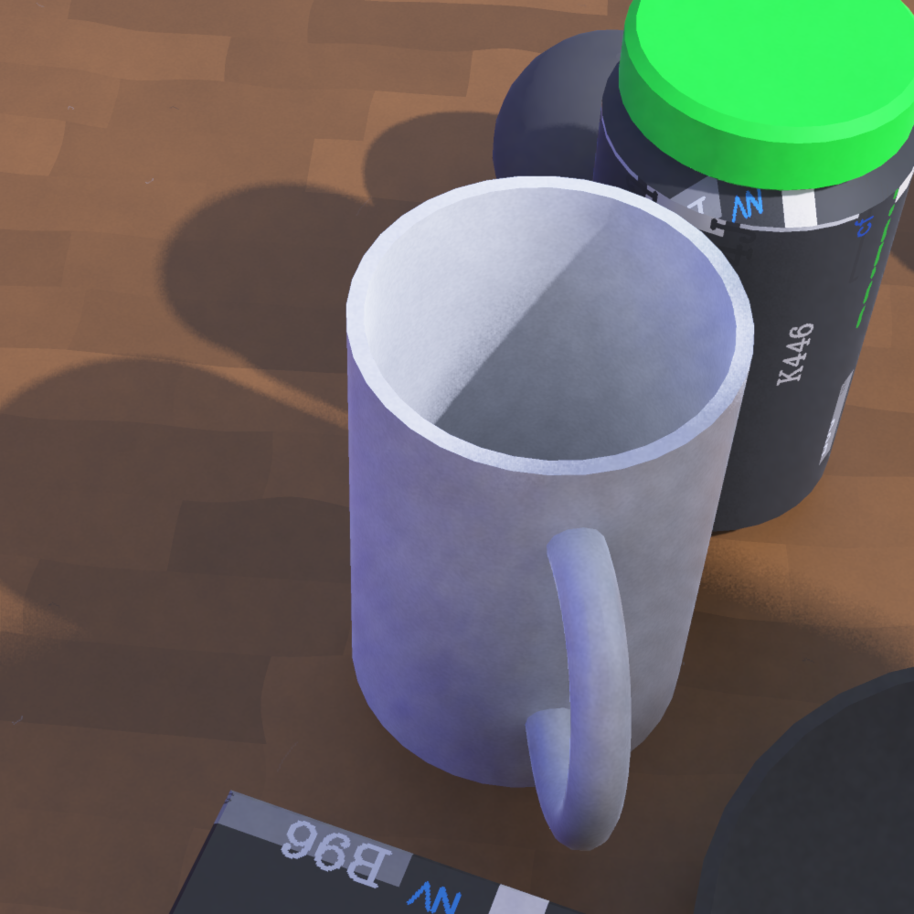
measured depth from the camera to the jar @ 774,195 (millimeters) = 343
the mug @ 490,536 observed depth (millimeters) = 317
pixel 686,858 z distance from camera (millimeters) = 372
